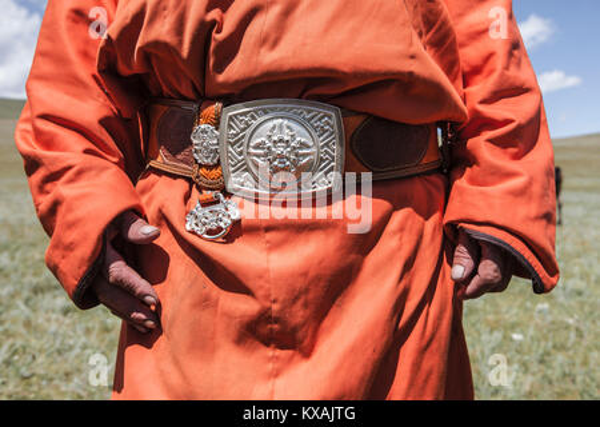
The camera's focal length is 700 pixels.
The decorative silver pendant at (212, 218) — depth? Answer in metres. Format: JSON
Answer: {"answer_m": 0.766}
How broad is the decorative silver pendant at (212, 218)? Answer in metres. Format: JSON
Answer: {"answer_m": 0.061}
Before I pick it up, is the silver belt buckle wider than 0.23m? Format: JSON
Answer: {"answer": false}
